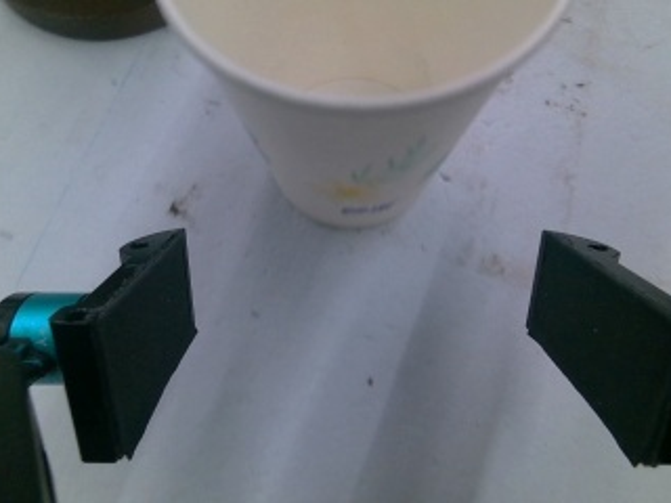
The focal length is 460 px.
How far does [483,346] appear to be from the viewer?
13.5 centimetres

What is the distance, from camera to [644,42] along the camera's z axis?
0.540 feet

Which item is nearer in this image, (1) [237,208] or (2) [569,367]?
(2) [569,367]

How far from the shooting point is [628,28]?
167 millimetres

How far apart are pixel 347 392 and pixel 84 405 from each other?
0.255 feet

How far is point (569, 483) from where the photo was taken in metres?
0.12

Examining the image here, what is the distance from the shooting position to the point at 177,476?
125 millimetres

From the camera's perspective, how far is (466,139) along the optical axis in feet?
0.51

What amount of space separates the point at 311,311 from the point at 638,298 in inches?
3.37

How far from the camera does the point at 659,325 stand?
7.0 cm

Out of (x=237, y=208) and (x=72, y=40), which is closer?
(x=237, y=208)

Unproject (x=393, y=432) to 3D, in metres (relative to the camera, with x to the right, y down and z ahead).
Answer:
(0.016, 0.051, 0.128)

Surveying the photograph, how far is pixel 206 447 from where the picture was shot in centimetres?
12.7

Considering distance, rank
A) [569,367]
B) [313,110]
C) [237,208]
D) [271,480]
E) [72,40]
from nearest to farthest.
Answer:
[313,110], [569,367], [271,480], [237,208], [72,40]

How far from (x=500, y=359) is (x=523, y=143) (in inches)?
2.83

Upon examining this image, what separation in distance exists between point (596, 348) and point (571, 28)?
0.440 ft

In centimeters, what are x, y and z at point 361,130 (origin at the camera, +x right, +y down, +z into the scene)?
(0.4, -2.0, 7.7)
